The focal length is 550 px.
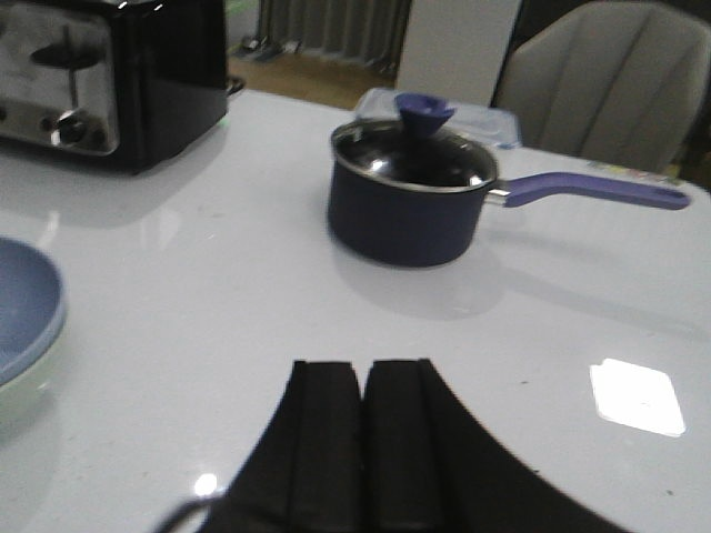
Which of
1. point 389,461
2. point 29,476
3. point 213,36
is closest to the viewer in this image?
point 389,461

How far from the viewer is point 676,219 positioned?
0.722 m

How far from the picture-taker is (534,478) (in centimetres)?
7.9

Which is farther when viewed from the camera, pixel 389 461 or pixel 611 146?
pixel 611 146

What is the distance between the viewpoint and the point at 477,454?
8.4cm

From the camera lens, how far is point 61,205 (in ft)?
1.790

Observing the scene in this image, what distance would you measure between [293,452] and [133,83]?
1.806 feet

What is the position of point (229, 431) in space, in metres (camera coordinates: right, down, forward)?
(-0.078, 0.113, 0.349)

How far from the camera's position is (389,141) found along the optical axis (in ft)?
1.778

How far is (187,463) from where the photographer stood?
0.326 metres

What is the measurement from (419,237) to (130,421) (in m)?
0.288

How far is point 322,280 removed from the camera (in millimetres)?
499

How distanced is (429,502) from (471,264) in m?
0.494

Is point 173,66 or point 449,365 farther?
point 173,66

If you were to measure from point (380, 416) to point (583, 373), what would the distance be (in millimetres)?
398

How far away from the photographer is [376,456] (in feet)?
0.290

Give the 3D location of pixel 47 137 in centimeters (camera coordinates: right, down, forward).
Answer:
(-32.5, -12.4, 58.9)

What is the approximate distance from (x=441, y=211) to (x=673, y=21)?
1218mm

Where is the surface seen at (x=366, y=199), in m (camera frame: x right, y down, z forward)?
(0.013, -0.050, 0.504)

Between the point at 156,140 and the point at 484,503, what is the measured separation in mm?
601

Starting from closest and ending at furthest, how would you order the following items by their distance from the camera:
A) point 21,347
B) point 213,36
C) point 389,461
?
point 389,461, point 21,347, point 213,36

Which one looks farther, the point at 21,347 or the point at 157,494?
the point at 21,347

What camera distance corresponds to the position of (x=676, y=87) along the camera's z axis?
128.9 cm
